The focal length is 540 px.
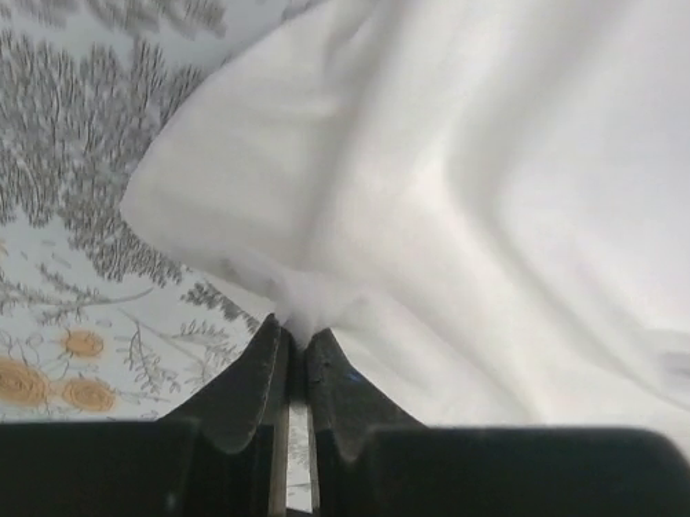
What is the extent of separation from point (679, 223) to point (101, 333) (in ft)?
0.844

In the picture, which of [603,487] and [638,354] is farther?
[638,354]

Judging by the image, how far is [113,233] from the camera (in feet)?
0.730

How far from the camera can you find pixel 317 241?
21.6 cm

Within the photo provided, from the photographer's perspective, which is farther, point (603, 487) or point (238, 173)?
point (238, 173)

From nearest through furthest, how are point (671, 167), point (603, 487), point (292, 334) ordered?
point (603, 487) → point (292, 334) → point (671, 167)

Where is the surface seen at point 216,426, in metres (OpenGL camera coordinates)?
(-0.018, -0.024, -0.075)

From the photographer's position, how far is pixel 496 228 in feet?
0.695

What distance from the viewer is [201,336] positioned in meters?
0.257

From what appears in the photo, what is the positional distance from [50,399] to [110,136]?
0.551 ft

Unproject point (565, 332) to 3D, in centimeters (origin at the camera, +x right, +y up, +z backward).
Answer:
(9.6, -3.2, -24.2)

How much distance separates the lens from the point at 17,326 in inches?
9.95

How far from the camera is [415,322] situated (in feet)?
0.775

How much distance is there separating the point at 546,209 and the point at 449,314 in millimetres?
58

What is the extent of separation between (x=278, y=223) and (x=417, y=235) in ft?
0.181

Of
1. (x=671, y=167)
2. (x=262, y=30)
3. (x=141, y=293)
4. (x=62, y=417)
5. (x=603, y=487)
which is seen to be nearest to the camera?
(x=603, y=487)

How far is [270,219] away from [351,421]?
0.478 feet

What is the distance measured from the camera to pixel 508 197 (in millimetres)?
204

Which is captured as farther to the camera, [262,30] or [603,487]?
[262,30]

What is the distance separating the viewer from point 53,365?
268 millimetres

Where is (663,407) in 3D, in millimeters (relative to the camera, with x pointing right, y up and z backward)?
(155, -73, -273)

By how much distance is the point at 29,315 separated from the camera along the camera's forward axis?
0.249 m

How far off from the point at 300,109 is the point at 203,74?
0.036 m
